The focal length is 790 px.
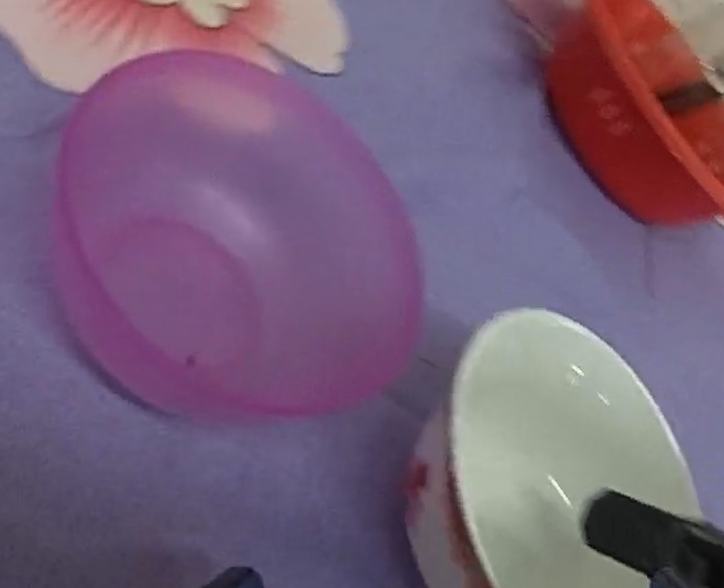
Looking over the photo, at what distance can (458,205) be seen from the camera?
1.039 ft

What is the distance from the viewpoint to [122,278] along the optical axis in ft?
0.656

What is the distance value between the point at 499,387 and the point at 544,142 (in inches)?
8.42

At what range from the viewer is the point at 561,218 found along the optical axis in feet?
1.222

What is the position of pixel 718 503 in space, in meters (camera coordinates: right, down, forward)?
(0.174, 0.101, 0.348)

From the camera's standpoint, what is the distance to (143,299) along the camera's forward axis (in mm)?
202

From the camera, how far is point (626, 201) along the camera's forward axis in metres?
0.417

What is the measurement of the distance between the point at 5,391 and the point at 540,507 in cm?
16.4

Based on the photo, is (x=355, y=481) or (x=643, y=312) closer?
(x=355, y=481)

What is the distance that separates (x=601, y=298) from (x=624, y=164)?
84 mm

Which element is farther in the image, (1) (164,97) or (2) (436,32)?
(2) (436,32)

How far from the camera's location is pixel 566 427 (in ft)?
0.791

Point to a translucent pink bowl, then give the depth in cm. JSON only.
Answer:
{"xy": [237, 234], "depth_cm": 22.8}

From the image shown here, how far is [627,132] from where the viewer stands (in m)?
0.383

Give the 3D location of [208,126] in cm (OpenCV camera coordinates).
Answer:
(-4.1, -4.5, 20.4)

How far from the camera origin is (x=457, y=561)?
175 mm

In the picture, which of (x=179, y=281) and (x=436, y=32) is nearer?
(x=179, y=281)

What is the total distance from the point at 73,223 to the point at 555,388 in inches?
5.98
